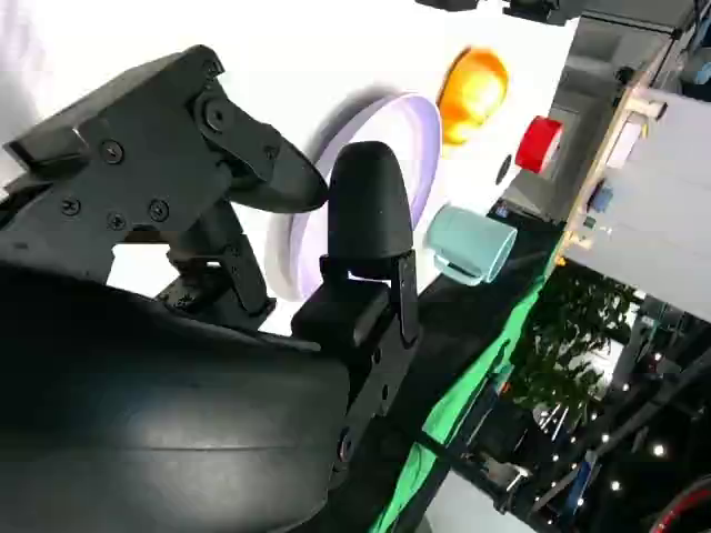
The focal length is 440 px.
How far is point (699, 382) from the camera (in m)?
3.678
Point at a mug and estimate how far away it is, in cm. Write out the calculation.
Pixel: (473, 243)
Edge pixels: (427, 232), (505, 262)
Apparent size = √((505 - 427)² + (262 - 232)²) = 84 px
Actual size ≈ 11.2 cm
Depth = focal length × actual size / apparent size = 440 × 11.2 / 84 = 58.7 cm
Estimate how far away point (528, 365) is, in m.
3.892
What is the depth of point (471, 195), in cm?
65.8
